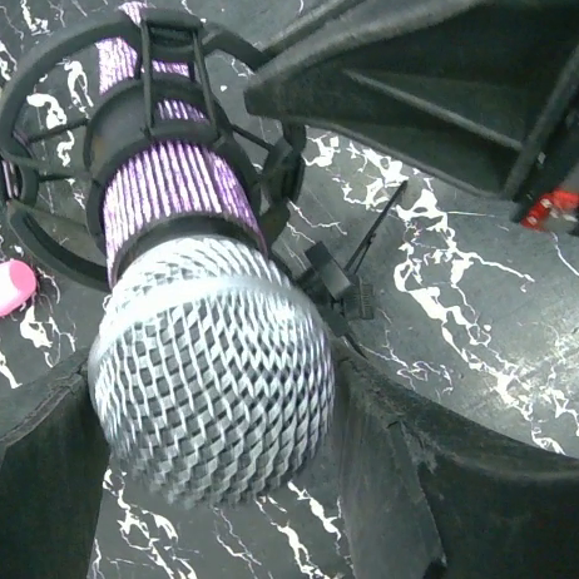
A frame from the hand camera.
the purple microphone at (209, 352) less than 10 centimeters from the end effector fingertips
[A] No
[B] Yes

B

